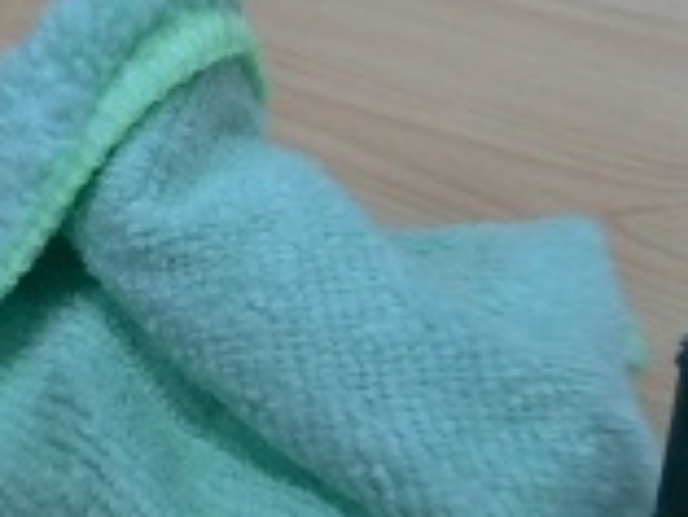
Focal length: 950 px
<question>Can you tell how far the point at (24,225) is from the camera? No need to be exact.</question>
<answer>0.09 m</answer>
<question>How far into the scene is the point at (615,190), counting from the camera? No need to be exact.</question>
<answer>0.19 m</answer>
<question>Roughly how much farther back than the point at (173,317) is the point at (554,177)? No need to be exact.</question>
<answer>0.10 m</answer>
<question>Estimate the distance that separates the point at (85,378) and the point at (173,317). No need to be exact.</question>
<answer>0.01 m</answer>
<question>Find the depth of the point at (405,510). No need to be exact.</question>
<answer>0.08 m</answer>
